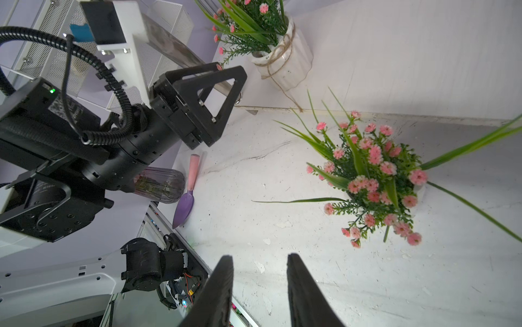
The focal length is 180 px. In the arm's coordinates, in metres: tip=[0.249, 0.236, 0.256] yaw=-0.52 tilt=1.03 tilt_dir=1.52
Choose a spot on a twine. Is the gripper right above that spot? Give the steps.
Twine: pixel (287, 42)
Going straight down, the gripper lands at: (355, 253)
Gap right in the picture ≈ -0.016 m
Gap up in the picture ≈ 0.274 m
Picture right, in the arm's axes = (cos(yaw), sin(yaw)) = (cos(-0.52), sin(-0.52)) = (0.868, -0.497)
Picture up, in the arm's axes = (-sin(yaw), cos(yaw)) = (0.497, 0.868)
Move = gap right · picture right + gap up · picture up = -0.016 · (0.868, -0.497) + 0.274 · (0.497, 0.868) = (0.122, 0.246) m
New position = tip + move = (0.249, 0.236) + (0.122, 0.246) = (0.371, 0.482) m
Length of the move = √(0.122² + 0.246²) = 0.275 m
Lined up (within 0.02 m)? 0.275 ≥ 0.02, so no
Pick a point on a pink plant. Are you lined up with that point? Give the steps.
Pink plant: pixel (417, 176)
Going straight down, the gripper lands at: (355, 253)
Gap right in the picture ≈ 0.081 m
Gap up in the picture ≈ 0.053 m
Picture right, in the arm's axes = (cos(yaw), sin(yaw)) = (cos(-0.52), sin(-0.52)) = (0.868, -0.497)
Picture up, in the arm's axes = (-sin(yaw), cos(yaw)) = (0.497, 0.868)
Move = gap right · picture right + gap up · picture up = 0.081 · (0.868, -0.497) + 0.053 · (0.497, 0.868) = (0.097, 0.006) m
New position = tip + move = (0.249, 0.236) + (0.097, 0.006) = (0.346, 0.242) m
Length of the move = √(0.097² + 0.006²) = 0.097 m
Lined up (within 0.02 m)? 0.097 ≥ 0.02, so no
